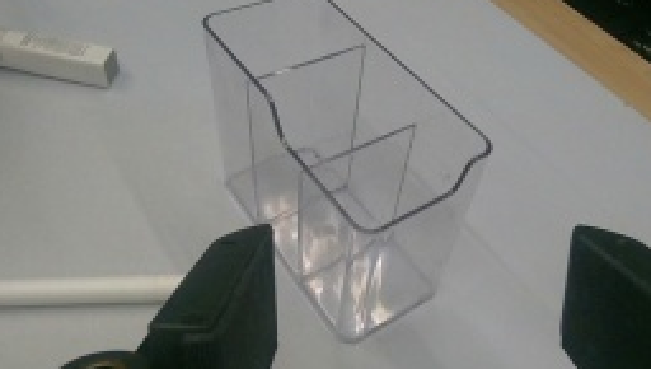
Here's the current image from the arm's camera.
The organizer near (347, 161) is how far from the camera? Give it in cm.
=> 23.5 centimetres
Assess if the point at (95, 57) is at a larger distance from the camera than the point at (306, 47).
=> yep
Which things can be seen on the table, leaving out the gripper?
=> A clear plastic organizer with compartments, a small white box and a white rod-like object.
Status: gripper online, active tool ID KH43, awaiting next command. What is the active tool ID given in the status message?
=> KH43
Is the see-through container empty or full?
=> Empty
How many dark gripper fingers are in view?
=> Two
